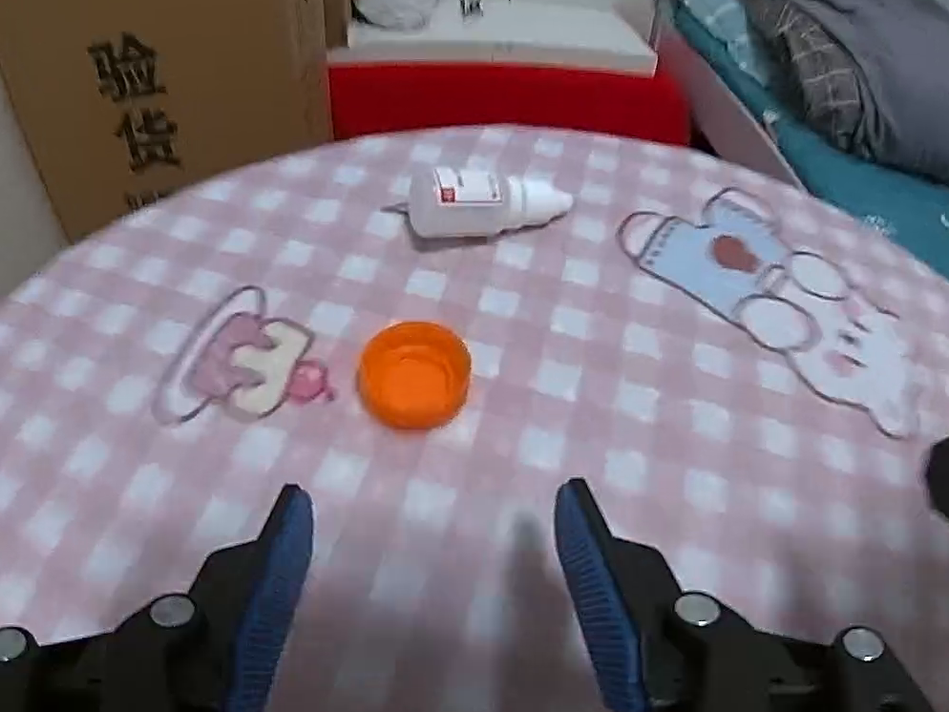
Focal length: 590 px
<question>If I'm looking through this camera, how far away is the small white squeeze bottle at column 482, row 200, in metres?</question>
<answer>0.189</answer>
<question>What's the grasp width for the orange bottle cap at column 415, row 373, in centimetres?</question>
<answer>3.0</answer>
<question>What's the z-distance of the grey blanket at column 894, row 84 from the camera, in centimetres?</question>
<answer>68.3</answer>
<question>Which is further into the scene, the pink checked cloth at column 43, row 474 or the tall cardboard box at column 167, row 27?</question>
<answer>tall cardboard box</answer>
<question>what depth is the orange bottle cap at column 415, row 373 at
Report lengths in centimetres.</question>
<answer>15.6</answer>
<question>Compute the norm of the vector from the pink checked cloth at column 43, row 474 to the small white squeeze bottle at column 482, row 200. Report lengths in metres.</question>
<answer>0.164</answer>
